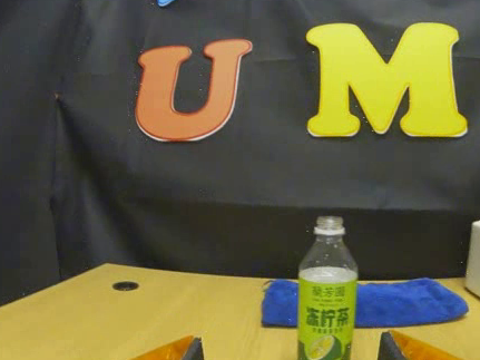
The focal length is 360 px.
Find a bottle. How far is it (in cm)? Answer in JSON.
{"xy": [329, 268], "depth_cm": 32.1}
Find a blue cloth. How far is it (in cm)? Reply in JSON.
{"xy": [418, 301], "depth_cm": 52.7}
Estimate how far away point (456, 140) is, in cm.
65.6
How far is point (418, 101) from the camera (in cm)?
66.4
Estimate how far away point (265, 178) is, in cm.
71.7
